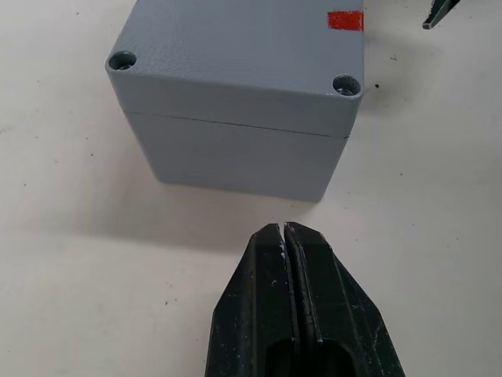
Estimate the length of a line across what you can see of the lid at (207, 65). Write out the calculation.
Real span ≈ 6.9 cm
Endpoints: (107, 65), (363, 65)
Apparent span = 363 - 107 = 256 px
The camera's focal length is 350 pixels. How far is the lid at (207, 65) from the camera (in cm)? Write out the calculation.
Distance = focal length · real span / apparent span = 350 · 6.9 / 256 = 9.4 cm
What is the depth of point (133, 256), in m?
0.127
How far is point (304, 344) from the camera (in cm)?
6.1
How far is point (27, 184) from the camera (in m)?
0.140
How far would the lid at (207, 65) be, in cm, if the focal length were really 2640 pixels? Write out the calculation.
Distance = focal length · real span / apparent span = 2640 · 6.9 / 256 = 71.2 cm
